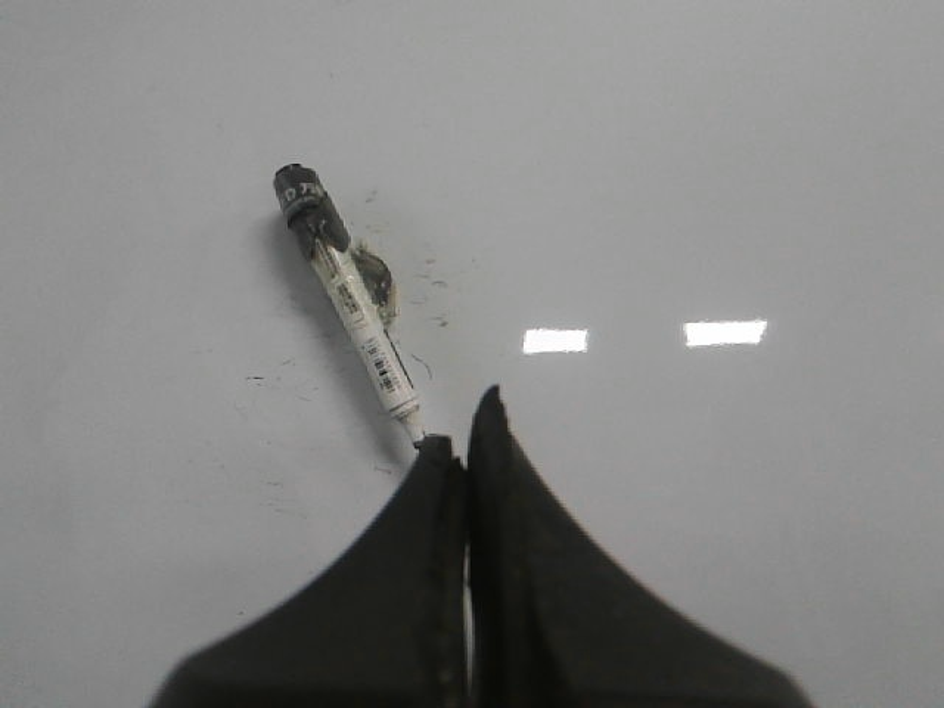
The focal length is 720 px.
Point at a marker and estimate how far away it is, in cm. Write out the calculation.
Pixel: (306, 205)
Edges: (289, 165), (419, 414)
Span in the image = sqrt((419 - 289)^2 + (414 - 165)^2) = 281 px
Real span: about 12.0 cm
Depth = focal length * real span / span in the image = 720 * 12.0 / 281 = 30.7 cm
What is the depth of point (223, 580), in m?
0.318
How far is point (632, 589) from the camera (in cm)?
7.6
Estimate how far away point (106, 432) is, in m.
0.325
